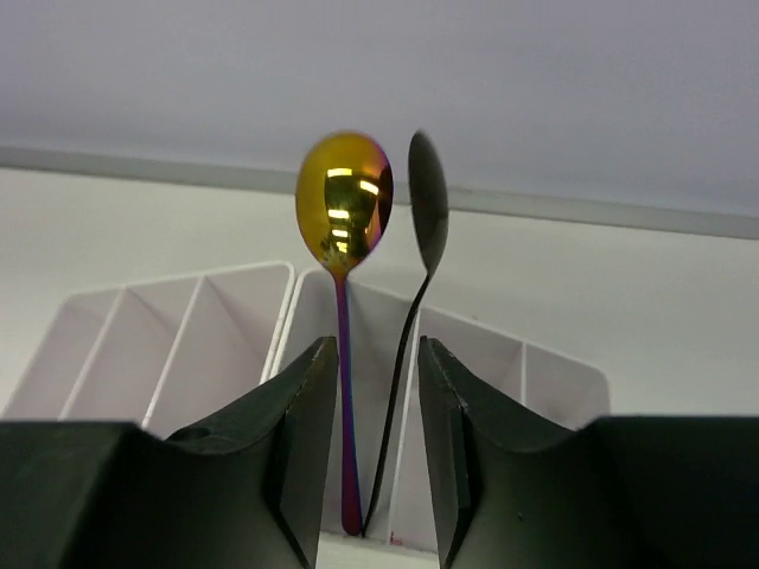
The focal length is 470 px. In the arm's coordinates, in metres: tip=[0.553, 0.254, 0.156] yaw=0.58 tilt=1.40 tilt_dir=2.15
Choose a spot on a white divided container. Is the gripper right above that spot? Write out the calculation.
White divided container: at (154, 355)
Spot straight below the gripper: (382, 449)
Error right in the picture ≈ -0.117 m
Error up in the picture ≈ 0.033 m
Picture right, in the arm's axes = (cos(yaw), sin(yaw)) = (cos(0.58), sin(0.58)) = (0.836, 0.548)
Picture up, in the arm's axes = (-sin(yaw), cos(yaw)) = (-0.548, 0.836)
Move = error right × picture right + error up × picture up = -0.117 × (0.836, 0.548) + 0.033 × (-0.548, 0.836) = (-0.116, -0.037) m
Target = tip + move = (0.553, 0.254) + (-0.116, -0.037) = (0.437, 0.217) m
Distance to move = √((-0.116)² + (-0.037)²) = 0.122 m
Lined up (within 0.02 m)? 0.122 ≥ 0.02, so no
